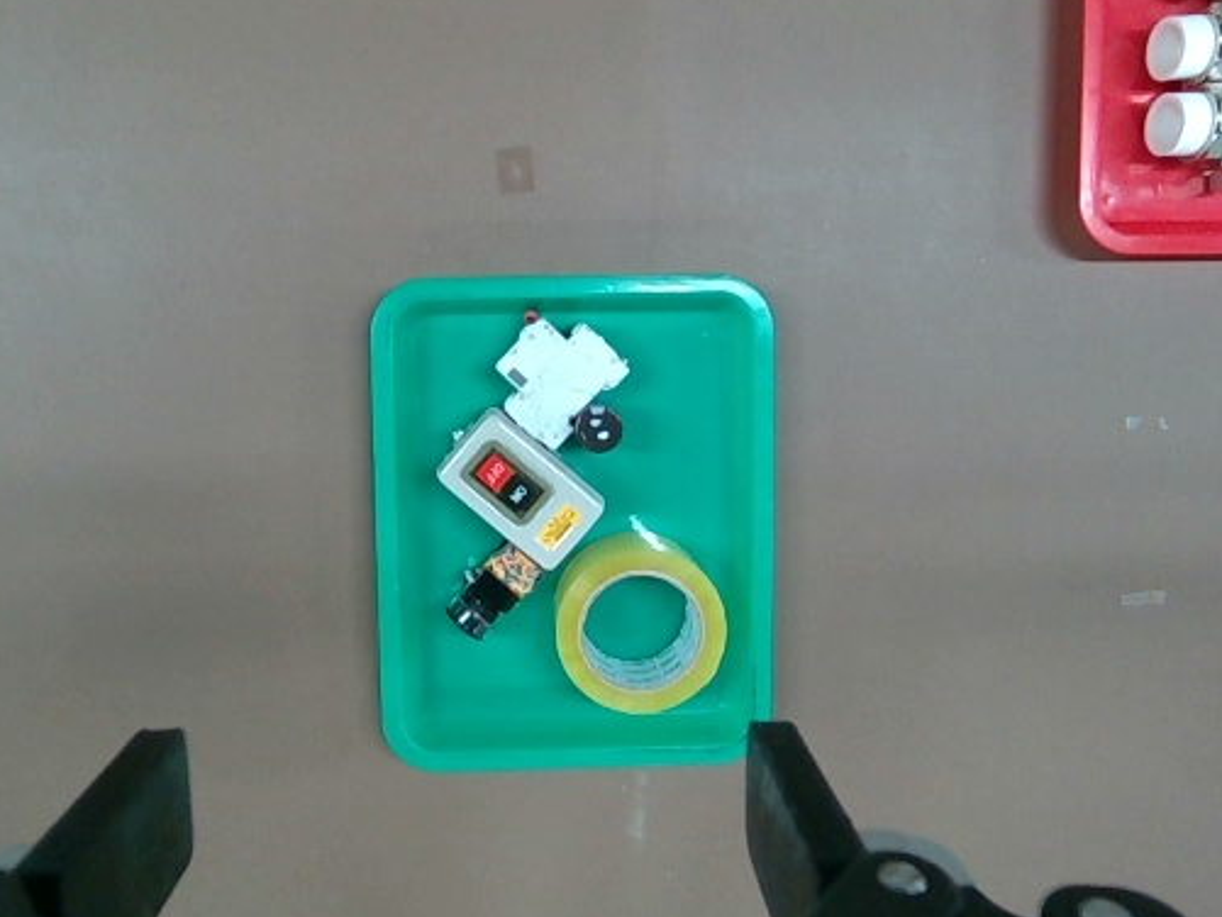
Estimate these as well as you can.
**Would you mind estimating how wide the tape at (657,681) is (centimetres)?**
11.0

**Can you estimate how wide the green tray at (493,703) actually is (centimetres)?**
26.2

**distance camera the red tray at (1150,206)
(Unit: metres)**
0.647

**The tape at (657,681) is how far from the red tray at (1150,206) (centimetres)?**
47.0

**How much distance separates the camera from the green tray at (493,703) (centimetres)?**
66.3

